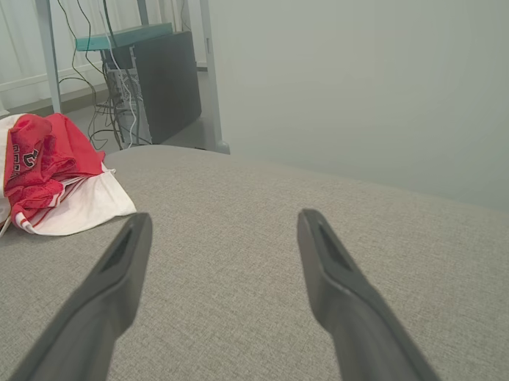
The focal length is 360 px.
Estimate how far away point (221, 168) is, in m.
0.525
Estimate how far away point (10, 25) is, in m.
2.288
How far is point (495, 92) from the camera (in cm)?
56.2
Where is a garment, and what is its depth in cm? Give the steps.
Location: (34, 181)
Edges: (17, 115), (32, 232)
Size in pixels = sqrt((32 - 17)^2 + (232 - 115)^2) = 118 px
Physical size ≈ 13.2 cm
Distance from the camera = focal length * physical size / size in pixels = 360 * 13.2 / 118 = 40.3 cm
